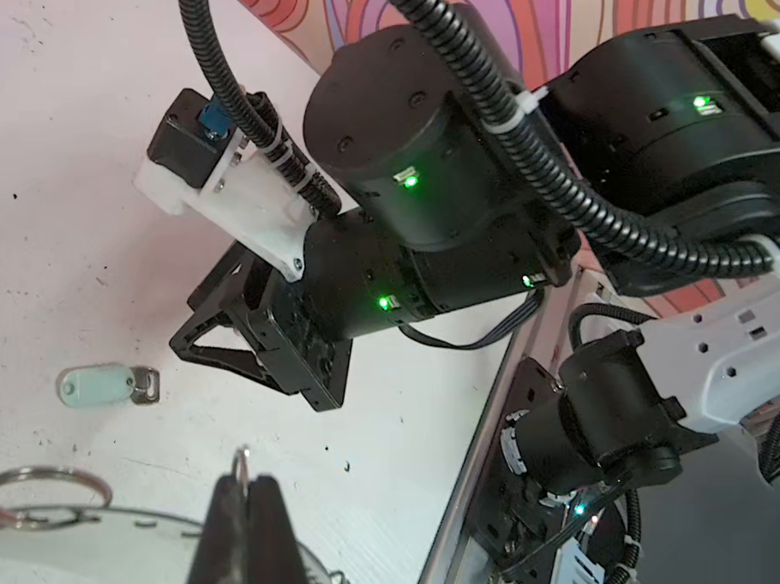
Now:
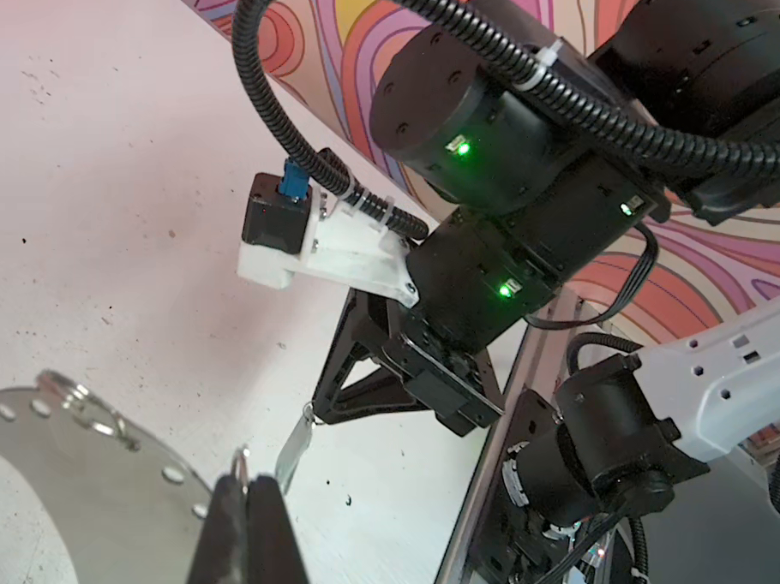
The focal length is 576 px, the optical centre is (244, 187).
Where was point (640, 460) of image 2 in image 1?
[647, 438]
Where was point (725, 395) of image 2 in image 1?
[731, 372]
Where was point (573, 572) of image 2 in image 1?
[570, 541]
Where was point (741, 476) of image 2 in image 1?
[732, 446]
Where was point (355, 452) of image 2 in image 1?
[354, 419]
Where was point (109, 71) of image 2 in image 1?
[104, 20]
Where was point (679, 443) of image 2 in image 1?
[684, 422]
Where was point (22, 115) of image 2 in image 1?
[13, 64]
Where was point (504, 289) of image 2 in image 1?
moved
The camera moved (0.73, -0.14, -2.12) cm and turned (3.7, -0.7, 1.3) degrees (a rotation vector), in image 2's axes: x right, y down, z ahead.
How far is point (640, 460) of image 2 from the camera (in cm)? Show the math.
Match in image 1: (647, 438)
Lens distortion: small, but non-square pixels can throw off triangulation
Depth ≈ 39.2 cm
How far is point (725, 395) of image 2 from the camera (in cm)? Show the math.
Match in image 1: (731, 372)
Lens distortion: small, but non-square pixels can throw off triangulation
Depth ≈ 36.8 cm
